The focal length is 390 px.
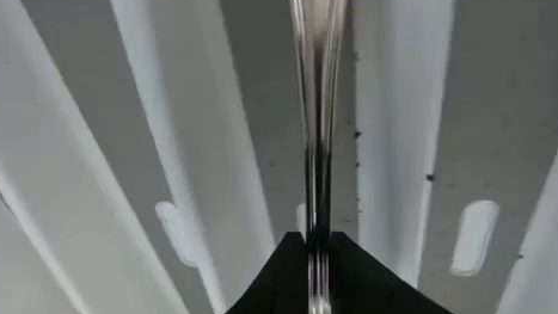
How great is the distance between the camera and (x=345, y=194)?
13.8 cm

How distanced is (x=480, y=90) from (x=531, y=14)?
21 millimetres

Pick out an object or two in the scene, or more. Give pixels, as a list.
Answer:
- slim metal handle (314,108)

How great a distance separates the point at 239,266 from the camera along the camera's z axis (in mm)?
171

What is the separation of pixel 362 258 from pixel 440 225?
0.069 m

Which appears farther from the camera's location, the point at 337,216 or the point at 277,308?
the point at 337,216

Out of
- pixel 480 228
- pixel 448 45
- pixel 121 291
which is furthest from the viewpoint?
pixel 121 291

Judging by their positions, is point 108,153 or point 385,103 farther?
point 108,153

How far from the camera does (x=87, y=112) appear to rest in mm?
133

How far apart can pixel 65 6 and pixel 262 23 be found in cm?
5.7

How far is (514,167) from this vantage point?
0.124 m

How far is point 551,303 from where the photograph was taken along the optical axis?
0.529 feet

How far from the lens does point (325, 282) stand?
0.279 feet

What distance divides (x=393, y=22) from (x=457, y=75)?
2.4cm

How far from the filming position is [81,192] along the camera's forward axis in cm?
15.0

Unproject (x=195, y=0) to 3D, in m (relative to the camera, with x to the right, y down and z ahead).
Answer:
(-0.022, -0.041, 0.104)

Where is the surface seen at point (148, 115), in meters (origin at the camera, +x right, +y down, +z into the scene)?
(-0.043, -0.014, 0.129)

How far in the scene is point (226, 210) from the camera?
0.151m
